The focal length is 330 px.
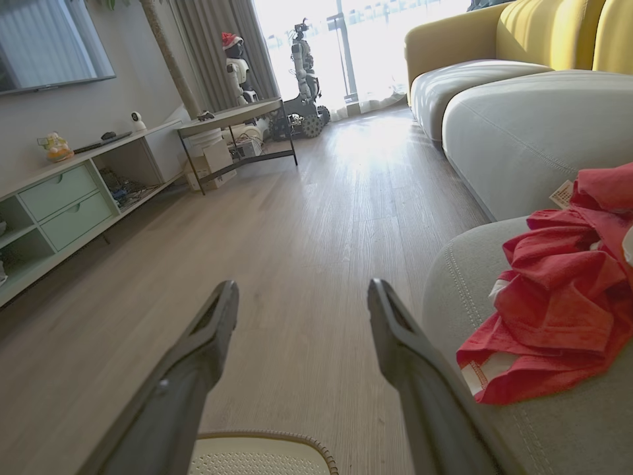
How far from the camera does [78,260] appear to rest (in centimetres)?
178.3

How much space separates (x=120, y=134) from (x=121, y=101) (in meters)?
0.28

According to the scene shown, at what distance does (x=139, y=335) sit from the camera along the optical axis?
3.390ft

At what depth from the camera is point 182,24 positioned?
314.7 centimetres

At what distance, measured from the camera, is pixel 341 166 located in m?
2.06

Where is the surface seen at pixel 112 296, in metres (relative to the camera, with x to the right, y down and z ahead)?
(-0.847, 0.247, 1.316)

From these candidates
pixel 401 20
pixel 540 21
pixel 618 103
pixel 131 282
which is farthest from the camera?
pixel 401 20

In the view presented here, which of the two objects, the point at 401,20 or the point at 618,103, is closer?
the point at 618,103

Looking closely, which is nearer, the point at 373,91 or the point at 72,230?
the point at 72,230

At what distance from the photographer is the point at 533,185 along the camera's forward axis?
693mm

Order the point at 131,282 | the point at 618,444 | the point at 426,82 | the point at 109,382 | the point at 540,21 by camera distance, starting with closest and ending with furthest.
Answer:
the point at 618,444, the point at 109,382, the point at 131,282, the point at 540,21, the point at 426,82

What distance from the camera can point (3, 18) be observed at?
5.247 feet

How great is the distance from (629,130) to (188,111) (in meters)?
2.92

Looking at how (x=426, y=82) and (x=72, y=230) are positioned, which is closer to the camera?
(x=72, y=230)

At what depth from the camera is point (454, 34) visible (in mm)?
2342

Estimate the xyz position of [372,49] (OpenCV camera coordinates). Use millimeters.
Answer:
(567, -1902, 3334)

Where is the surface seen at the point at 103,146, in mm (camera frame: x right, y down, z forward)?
(-1213, -517, 1800)

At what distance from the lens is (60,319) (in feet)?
4.11

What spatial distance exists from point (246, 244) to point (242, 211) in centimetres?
42.2

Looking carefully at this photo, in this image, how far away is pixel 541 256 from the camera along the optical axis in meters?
0.27

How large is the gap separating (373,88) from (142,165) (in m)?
2.51

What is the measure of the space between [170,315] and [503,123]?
3.864 ft

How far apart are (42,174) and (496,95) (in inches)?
73.57
